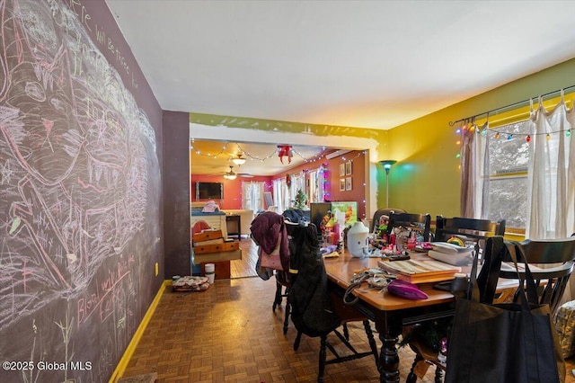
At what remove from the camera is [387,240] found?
88.8 inches

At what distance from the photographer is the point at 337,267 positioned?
1585 millimetres

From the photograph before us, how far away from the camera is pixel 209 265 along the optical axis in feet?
12.0

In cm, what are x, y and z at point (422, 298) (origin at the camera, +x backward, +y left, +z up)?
(-106, -57, -45)

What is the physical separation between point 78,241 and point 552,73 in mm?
3964

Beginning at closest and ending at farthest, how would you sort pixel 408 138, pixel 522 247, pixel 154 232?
pixel 522 247 < pixel 154 232 < pixel 408 138

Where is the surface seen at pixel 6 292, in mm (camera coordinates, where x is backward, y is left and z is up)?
(-781, 868, -313)

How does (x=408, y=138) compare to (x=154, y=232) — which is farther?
(x=408, y=138)

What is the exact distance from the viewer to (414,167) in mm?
4051

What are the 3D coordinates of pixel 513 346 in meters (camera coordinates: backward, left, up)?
(-0.73, -0.66, -0.45)

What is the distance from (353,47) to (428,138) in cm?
235

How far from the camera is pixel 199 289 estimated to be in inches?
130

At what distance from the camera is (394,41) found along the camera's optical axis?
2.03 meters

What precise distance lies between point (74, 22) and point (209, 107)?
234 centimetres

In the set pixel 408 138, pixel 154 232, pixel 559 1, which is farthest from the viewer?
pixel 408 138

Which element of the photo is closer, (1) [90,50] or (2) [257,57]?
(1) [90,50]

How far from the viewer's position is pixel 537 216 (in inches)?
94.3

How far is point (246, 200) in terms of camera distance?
37.2ft

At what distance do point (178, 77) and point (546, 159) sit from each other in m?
3.70

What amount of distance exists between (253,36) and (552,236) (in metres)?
3.17

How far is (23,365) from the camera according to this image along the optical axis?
85 centimetres

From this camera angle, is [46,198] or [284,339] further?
[284,339]

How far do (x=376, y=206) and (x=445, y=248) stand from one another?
317 cm
